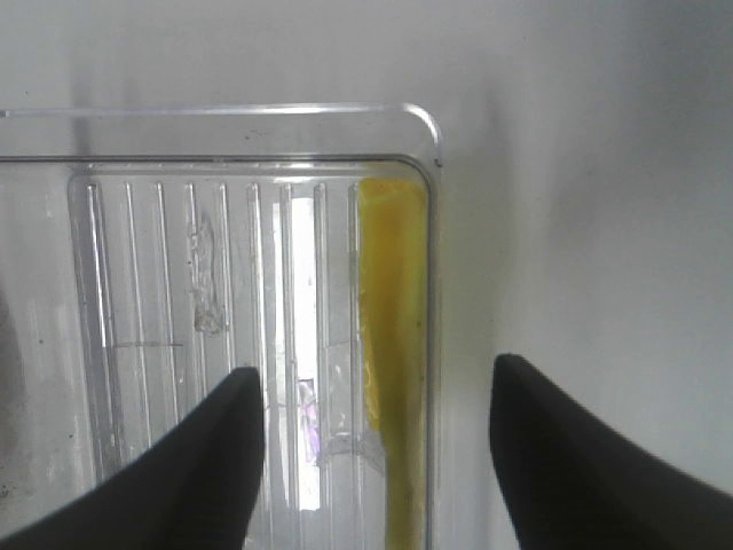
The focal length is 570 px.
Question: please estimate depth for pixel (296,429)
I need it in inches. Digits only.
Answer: 7.9

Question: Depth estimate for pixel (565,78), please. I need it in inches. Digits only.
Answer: 6.6

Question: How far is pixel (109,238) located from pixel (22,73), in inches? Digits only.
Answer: 2.4

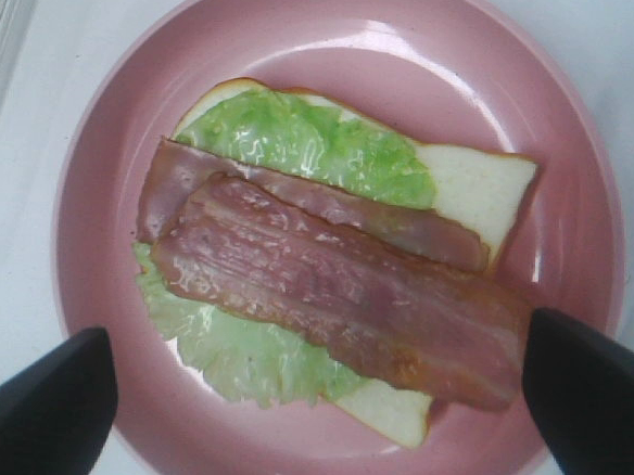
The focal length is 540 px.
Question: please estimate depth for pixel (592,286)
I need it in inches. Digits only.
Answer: 7.2

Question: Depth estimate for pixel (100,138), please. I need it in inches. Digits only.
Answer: 8.6

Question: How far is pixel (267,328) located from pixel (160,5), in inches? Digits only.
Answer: 6.1

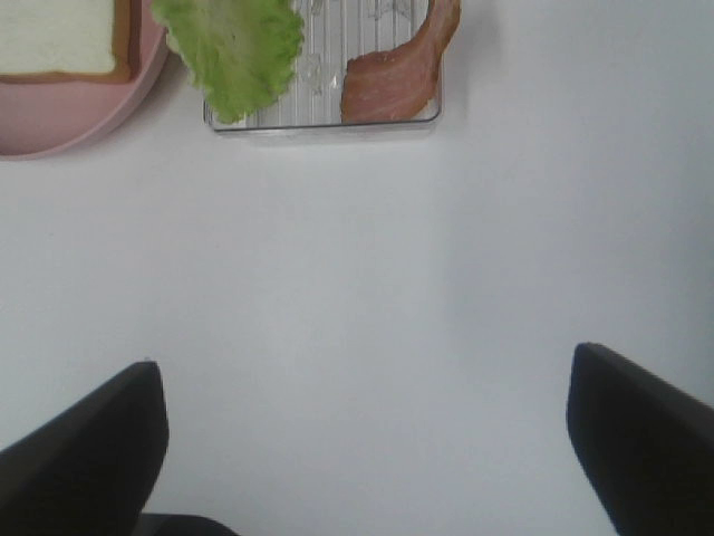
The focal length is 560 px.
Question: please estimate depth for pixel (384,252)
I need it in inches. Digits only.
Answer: 13.6

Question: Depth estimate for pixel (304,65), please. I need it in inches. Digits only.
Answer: 14.1

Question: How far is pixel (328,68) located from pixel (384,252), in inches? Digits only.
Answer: 4.9

